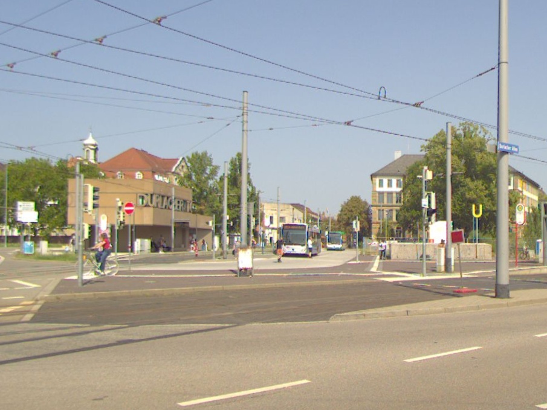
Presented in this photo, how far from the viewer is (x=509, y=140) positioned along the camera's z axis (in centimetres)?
1483

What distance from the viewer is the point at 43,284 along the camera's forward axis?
63.8 feet

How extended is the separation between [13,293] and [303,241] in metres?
38.8

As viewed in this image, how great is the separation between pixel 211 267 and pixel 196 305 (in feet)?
51.2

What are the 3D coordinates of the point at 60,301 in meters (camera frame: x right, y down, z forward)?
(-4.98, 2.23, 15.02)

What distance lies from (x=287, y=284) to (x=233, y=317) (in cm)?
841

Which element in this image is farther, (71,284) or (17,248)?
(17,248)

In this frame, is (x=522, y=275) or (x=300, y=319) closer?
(x=300, y=319)

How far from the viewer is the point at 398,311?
11.9 m

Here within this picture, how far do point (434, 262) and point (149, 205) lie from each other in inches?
1635

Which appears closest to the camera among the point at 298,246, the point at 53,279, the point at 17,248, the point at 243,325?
the point at 243,325

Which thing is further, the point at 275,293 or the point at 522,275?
the point at 522,275

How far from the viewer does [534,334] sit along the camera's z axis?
858 centimetres

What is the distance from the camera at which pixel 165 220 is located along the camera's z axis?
69193mm

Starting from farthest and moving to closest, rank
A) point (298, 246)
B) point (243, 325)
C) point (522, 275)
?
1. point (298, 246)
2. point (522, 275)
3. point (243, 325)

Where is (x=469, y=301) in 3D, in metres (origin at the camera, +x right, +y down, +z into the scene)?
(4.43, 2.10, 12.91)

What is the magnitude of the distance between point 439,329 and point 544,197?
3343cm

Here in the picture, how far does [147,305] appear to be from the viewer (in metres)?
14.1

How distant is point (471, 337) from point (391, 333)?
4.08ft

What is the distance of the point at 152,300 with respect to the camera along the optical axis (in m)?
15.1

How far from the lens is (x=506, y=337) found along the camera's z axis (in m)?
8.26

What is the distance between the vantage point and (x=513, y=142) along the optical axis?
14.9m

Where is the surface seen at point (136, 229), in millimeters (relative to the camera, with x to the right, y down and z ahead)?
(-14974, 2641, 69246)
